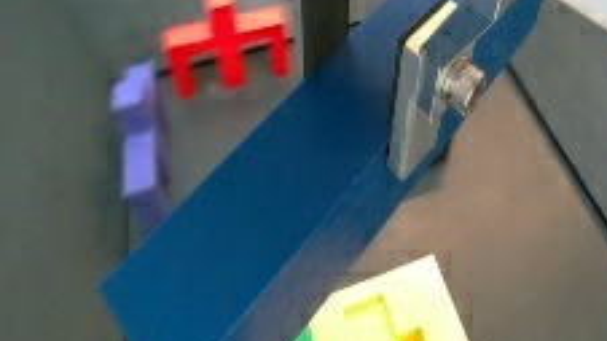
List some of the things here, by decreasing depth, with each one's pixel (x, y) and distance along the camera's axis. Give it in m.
purple puzzle piece: [132, 100], 0.443 m
purple puzzle piece: [143, 191], 0.432 m

